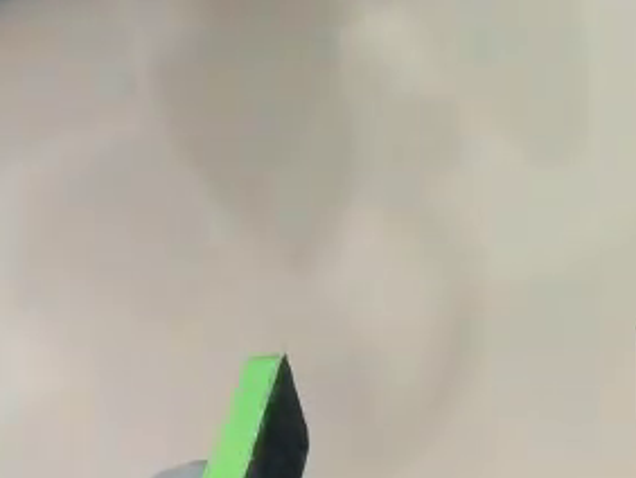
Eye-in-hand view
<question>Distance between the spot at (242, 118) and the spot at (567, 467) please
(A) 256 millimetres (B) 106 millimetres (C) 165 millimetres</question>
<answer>A</answer>
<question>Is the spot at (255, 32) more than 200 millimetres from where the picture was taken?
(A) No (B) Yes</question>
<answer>B</answer>
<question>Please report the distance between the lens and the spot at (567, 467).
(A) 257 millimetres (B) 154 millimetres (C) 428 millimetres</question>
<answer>C</answer>
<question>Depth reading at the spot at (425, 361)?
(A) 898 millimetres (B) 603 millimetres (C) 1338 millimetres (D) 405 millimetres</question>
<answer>D</answer>
